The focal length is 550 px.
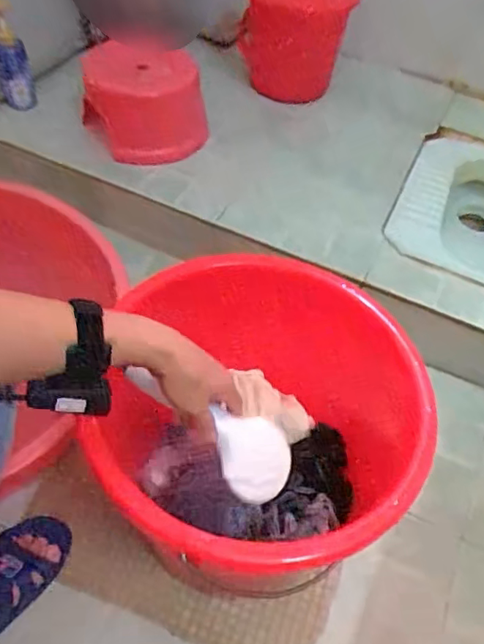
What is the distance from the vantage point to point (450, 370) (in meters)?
0.982

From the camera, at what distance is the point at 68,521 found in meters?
0.776

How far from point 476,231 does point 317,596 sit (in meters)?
0.870

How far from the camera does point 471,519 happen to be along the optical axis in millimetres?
802

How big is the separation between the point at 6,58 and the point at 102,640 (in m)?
1.024

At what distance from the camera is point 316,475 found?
0.676m

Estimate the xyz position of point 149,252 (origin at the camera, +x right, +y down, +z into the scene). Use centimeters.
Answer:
(-19.4, -14.6, 115.5)

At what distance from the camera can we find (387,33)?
111.1 cm

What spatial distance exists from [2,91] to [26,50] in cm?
9.5

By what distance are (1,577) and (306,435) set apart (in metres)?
0.429

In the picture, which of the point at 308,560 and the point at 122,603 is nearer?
the point at 308,560

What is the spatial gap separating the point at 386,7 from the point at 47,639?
45.67 inches

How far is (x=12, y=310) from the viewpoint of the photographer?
416 mm

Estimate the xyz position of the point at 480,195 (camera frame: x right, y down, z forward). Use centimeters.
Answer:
(52.9, -28.1, 121.5)

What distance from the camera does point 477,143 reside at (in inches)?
48.11

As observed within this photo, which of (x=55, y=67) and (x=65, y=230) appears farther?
(x=55, y=67)

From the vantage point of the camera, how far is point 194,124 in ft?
3.484

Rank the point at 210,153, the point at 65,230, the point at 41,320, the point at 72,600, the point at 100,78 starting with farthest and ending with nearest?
the point at 210,153 → the point at 100,78 → the point at 65,230 → the point at 72,600 → the point at 41,320

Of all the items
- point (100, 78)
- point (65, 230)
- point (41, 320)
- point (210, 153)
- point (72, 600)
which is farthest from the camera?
point (210, 153)

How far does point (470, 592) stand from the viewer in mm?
758

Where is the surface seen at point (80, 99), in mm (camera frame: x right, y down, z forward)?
(-333, -458, 1145)

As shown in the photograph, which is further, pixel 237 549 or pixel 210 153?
pixel 210 153

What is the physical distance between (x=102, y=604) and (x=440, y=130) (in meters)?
1.148
